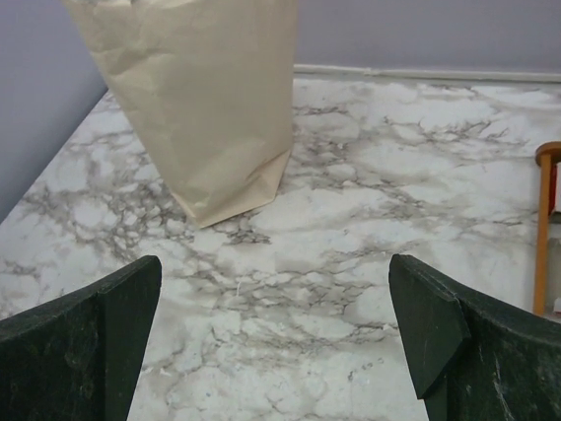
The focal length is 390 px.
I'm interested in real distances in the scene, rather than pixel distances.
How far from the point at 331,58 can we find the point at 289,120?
0.720ft

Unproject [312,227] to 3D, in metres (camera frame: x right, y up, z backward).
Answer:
(0.043, -0.023, -0.525)

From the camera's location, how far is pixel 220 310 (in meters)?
0.500

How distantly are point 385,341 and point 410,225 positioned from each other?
14.9cm

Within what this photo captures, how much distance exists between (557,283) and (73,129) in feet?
3.011

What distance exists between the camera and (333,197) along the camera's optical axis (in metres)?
0.541

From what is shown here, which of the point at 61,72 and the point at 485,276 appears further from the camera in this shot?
the point at 61,72

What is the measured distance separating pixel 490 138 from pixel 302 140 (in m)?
0.271

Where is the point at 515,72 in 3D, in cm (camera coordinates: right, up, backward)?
(35.0, 20.6, -56.4)

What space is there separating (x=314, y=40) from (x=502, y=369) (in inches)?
27.02

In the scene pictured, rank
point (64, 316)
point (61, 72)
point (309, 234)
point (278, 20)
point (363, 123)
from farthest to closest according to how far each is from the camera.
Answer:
point (61, 72), point (363, 123), point (309, 234), point (278, 20), point (64, 316)

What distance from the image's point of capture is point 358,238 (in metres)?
0.494

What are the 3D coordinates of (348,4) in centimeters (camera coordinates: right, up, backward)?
(10.5, 31.6, -59.1)

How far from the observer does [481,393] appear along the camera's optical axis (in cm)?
7.9

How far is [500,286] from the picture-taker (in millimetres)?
410

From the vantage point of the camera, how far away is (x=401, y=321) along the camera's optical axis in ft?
0.436

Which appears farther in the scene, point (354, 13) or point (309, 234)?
point (354, 13)

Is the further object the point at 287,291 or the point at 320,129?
the point at 320,129

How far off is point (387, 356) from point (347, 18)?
1.655ft

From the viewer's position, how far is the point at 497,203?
462 millimetres

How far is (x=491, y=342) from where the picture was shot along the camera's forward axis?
0.247ft

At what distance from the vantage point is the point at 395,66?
0.647 metres

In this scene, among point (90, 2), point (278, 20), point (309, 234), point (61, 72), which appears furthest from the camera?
point (61, 72)
